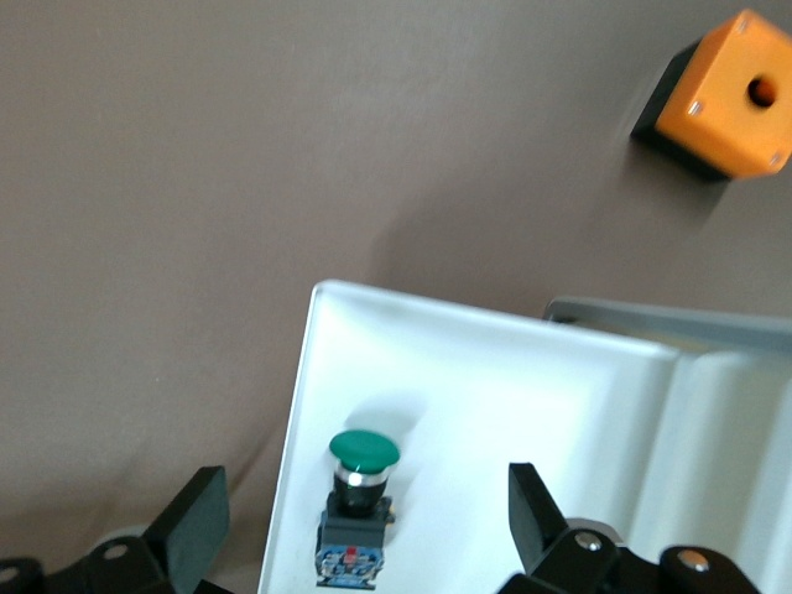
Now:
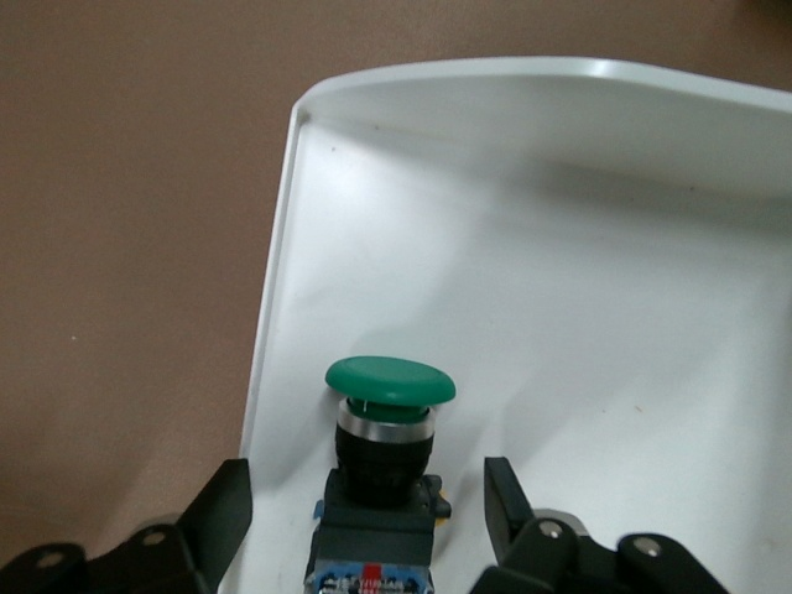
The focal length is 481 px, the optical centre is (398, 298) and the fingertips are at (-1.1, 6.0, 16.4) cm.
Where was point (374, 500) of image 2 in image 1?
[353, 514]
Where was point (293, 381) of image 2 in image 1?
[309, 441]
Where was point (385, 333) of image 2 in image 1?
[363, 415]
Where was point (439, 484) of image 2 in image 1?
[390, 502]
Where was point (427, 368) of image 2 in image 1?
[385, 441]
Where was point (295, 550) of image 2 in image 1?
[307, 537]
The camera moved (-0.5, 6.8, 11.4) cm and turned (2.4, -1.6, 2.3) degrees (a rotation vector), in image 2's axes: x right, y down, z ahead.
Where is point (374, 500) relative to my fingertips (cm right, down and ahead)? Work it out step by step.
Same point in image 1: (353, 514)
Lens distortion: small
With the camera's turn undone = (353, 514) rotated by (-2.4, 1.6, -2.3) degrees = (375, 540)
Disparity in y = 540 − 500 = 40 px
Pixels from centre = 540 − 298 = 242 px
Depth = (focal length × move down − pixels from centre × move ahead) ÷ disparity = (481 × 6.8 − 242 × 11.4) ÷ 40 = (3270.8 − 2758.8) ÷ 40 = 512 ÷ 40 = 12.8 cm
Right of the camera = (x − centre x) × depth ÷ focal length = (374 − 398) × 12.8 ÷ 481 = -0.6 cm
Down from the camera = (y − centre y) × depth ÷ focal length = (500 − 298) × 12.8 ÷ 481 = 5.4 cm
Offset = (right, down, depth) − fingertips = (-0.6, 5.4, 12.8) − (-1.1, 6.0, 16.4) = (0.5, -0.6, -3.6) cm
Would the fingertips close on that exact spot? maybe
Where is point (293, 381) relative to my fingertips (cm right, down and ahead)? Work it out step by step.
Same point in image 1: (309, 441)
Lens distortion: small
With the camera's turn undone = (309, 441) rotated by (-2.4, 1.6, -2.3) degrees = (328, 466)
Disparity in y = 466 − 381 = 85 px
Pixels from centre = 466 − 298 = 168 px
Depth = (focal length × move down − pixels from centre × move ahead) ÷ disparity = (481 × 6.8 − 168 × 11.4) ÷ 85 = (3270.8 − 1915.2) ÷ 85 = 1355.6 ÷ 85 = 15.9 cm
Right of the camera = (x − centre x) × depth ÷ focal length = (293 − 398) × 15.9 ÷ 481 = -3.5 cm
Down from the camera = (y − centre y) × depth ÷ focal length = (381 − 298) × 15.9 ÷ 481 = 2.7 cm
Offset = (right, down, depth) − fingertips = (-3.5, 2.7, 15.9) − (-1.1, 6.0, 16.4) = (-2.4, -3.3, -0.5) cm
Would the fingertips close on that exact spot? no
